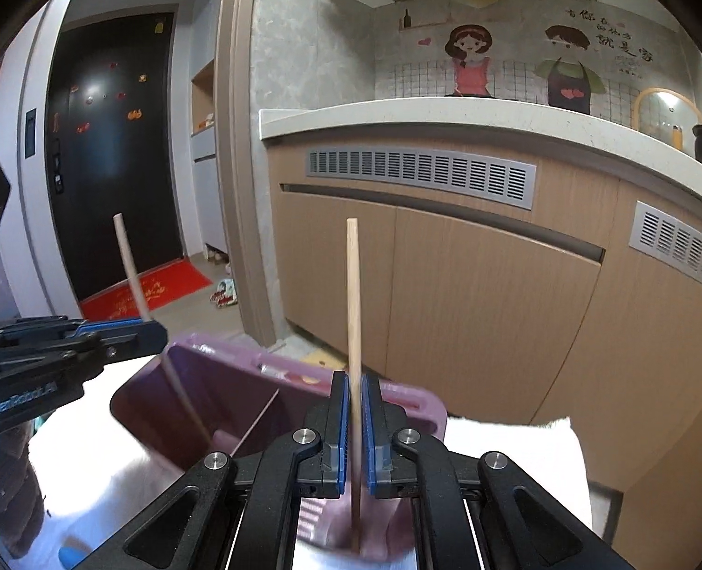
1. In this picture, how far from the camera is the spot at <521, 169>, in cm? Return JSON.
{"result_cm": 40.4}
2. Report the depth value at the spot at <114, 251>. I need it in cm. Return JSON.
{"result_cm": 163.3}
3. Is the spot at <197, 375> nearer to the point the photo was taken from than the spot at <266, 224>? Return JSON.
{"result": true}
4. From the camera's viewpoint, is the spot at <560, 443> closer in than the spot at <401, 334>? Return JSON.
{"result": true}
